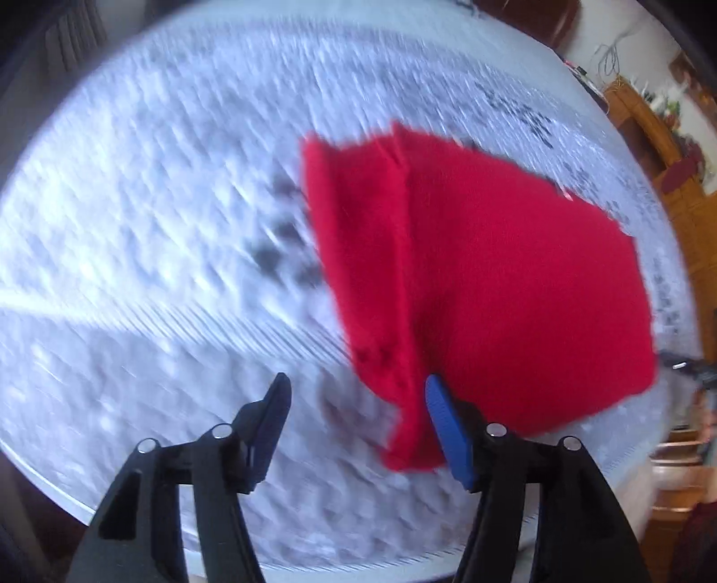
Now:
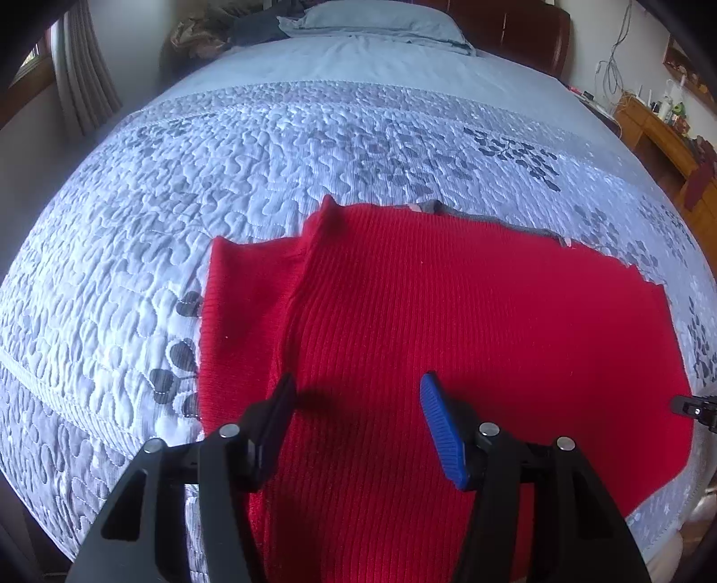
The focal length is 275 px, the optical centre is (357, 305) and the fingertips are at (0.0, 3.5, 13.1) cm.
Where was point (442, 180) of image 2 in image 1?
[466, 123]
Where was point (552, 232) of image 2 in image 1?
[551, 179]
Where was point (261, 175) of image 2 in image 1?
[313, 93]
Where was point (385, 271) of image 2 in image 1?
[455, 190]
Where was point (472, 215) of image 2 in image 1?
[494, 154]
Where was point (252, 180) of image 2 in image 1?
[306, 97]
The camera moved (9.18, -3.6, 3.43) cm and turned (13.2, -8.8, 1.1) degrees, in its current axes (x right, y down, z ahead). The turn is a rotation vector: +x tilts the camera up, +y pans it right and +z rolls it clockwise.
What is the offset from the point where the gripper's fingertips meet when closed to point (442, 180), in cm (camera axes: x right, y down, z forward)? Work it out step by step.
Same point in image 1: (466, 123)
Lens distortion: too large to triangulate
Depth ≈ 27.5 cm
Right of the camera ≈ 9.4 cm
Down from the camera ≈ -14.0 cm
From the fingertips = (right, down, depth) - fingertips = (9.4, -14.0, 27.5) - (0.0, 3.5, 13.1) = (9.4, -17.5, 14.4) cm
Is that point where the fingertips would close? no
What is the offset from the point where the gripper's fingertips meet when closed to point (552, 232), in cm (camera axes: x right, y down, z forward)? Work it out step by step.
Same point in image 1: (551, 179)
Lens distortion: too large to triangulate
Depth ≈ 23.7 cm
Right of the camera ≈ 21.2 cm
Down from the camera ≈ -7.8 cm
From the fingertips = (right, down, depth) - fingertips = (21.2, -7.8, 23.7) - (0.0, 3.5, 13.1) = (21.2, -11.3, 10.6) cm
Is that point where the fingertips would close? no
